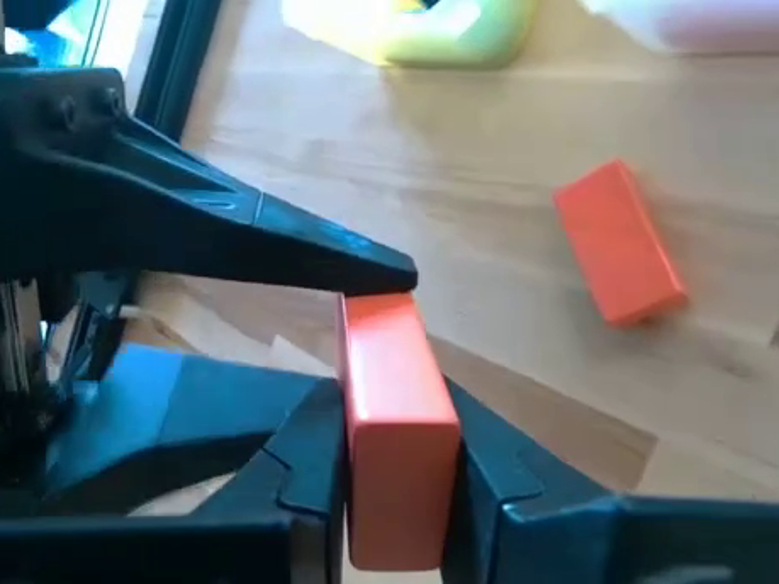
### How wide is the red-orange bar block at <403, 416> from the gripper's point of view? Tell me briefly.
The red-orange bar block at <403, 416>: about 15 millimeters.

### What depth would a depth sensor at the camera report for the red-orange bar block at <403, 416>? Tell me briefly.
Depth: 77 millimeters.

